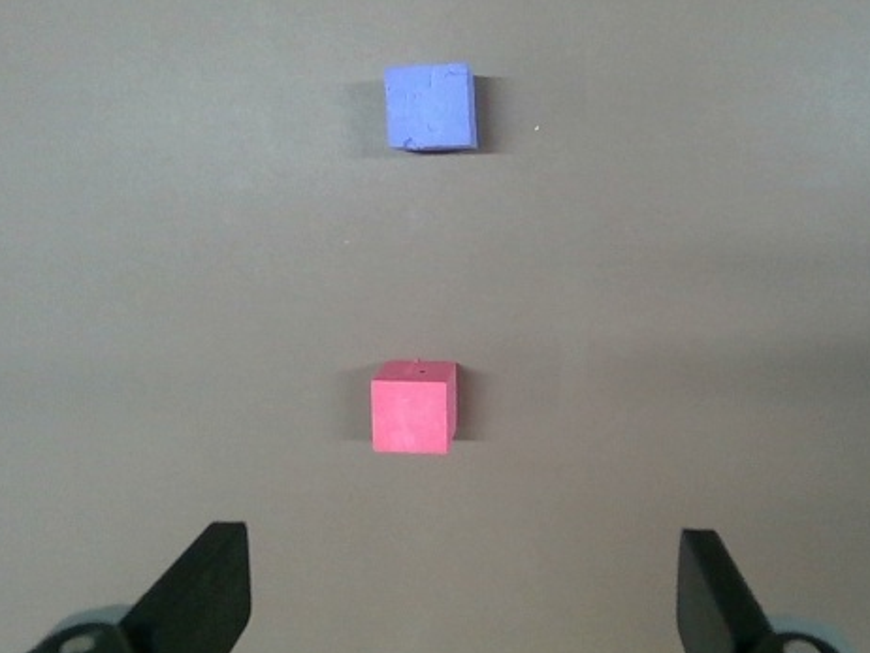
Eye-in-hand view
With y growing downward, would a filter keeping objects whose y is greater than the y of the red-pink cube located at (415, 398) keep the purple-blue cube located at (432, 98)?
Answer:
No.
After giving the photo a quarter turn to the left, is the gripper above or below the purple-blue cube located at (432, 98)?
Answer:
Above.
